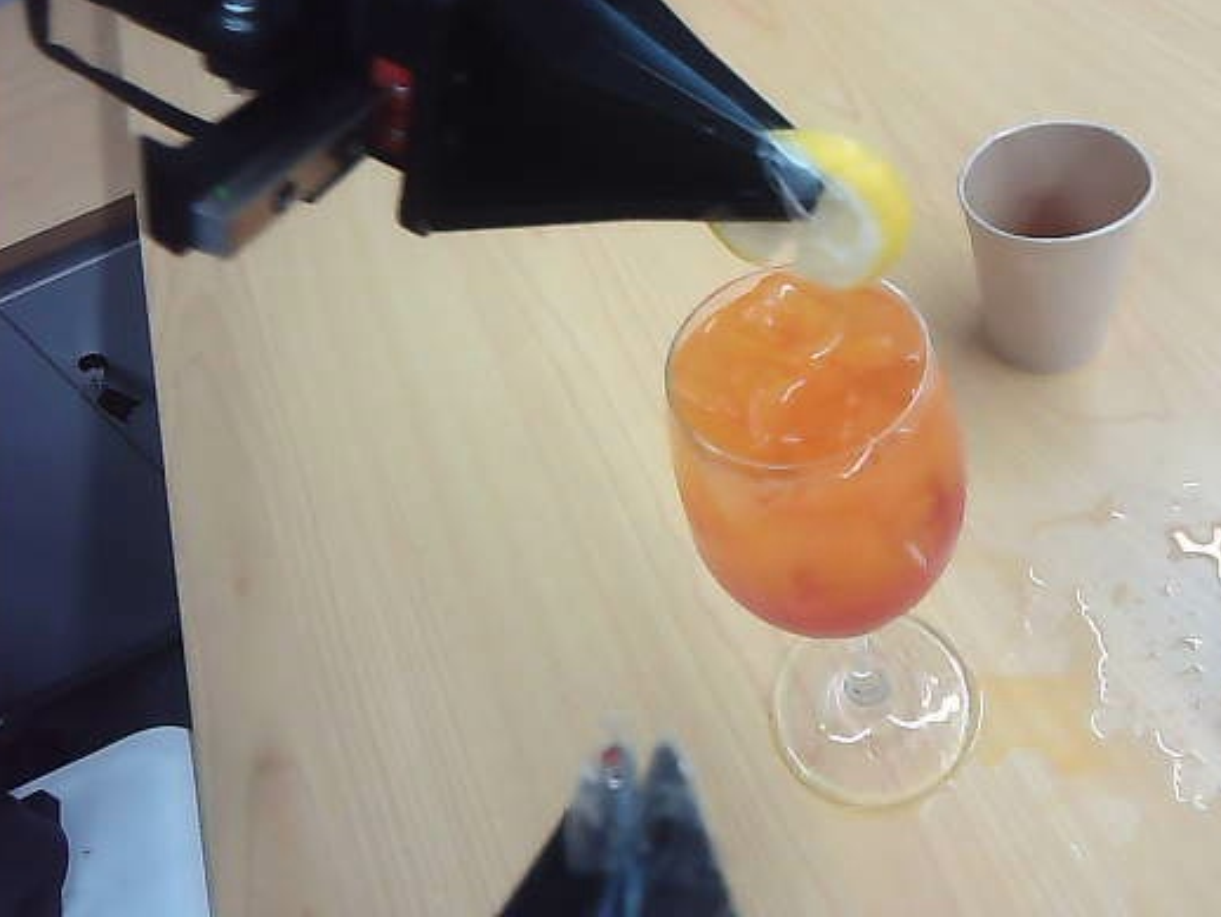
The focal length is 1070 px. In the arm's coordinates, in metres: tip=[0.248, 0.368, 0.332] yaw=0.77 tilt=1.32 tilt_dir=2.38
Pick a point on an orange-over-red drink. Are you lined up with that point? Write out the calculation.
Orange-over-red drink: at (807, 404)
Spot straight below the gripper: below the picture
Gap right in the picture ≈ 0.007 m
Gap up in the picture ≈ 0.125 m
Picture right, in the arm's axes = (cos(yaw), sin(yaw)) = (cos(0.77), sin(0.77)) = (0.718, 0.696)
Picture up, in the arm's axes = (-sin(yaw), cos(yaw)) = (-0.696, 0.718)
Move = gap right × picture right + gap up × picture up = 0.007 × (0.718, 0.696) + 0.125 × (-0.696, 0.718) = (-0.082, 0.095) m
Target = tip + move = (0.248, 0.368) + (-0.082, 0.095) = (0.166, 0.463) m
Distance to move = √((-0.082)² + 0.095²) = 0.125 m
Lined up (within 0.02 m)? 0.125 ≥ 0.02, so no
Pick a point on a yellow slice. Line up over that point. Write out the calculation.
Yellow slice: at (840, 210)
Spot straight below the gripper: below the picture
Gap right in the picture ≈ 0.018 m
Gap up in the picture ≈ 0.140 m
Picture right, in the arm's axes = (cos(yaw), sin(yaw)) = (cos(0.77), sin(0.77)) = (0.718, 0.696)
Picture up, in the arm's axes = (-sin(yaw), cos(yaw)) = (-0.696, 0.718)
Move = gap right × picture right + gap up × picture up = 0.018 × (0.718, 0.696) + 0.140 × (-0.696, 0.718) = (-0.085, 0.113) m
Target = tip + move = (0.248, 0.368) + (-0.085, 0.113) = (0.163, 0.481) m
Distance to move = √((-0.085)² + 0.113²) = 0.141 m
Lined up to begin with (within 0.02 m)? 0.141 ≥ 0.02, so no
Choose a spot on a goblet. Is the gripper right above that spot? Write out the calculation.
Goblet: at (821, 517)
Spot straight below the gripper: below the picture
Gap right in the picture ≈ 0.008 m
Gap up in the picture ≈ 0.102 m
Picture right, in the arm's axes = (cos(yaw), sin(yaw)) = (cos(0.77), sin(0.77)) = (0.718, 0.696)
Picture up, in the arm's axes = (-sin(yaw), cos(yaw)) = (-0.696, 0.718)
Move = gap right × picture right + gap up × picture up = 0.008 × (0.718, 0.696) + 0.102 × (-0.696, 0.718) = (-0.065, 0.079) m
Target = tip + move = (0.248, 0.368) + (-0.065, 0.079) = (0.183, 0.447) m
Distance to move = √((-0.065)² + 0.079²) = 0.102 m
Lined up (within 0.02 m)? 0.102 ≥ 0.02, so no
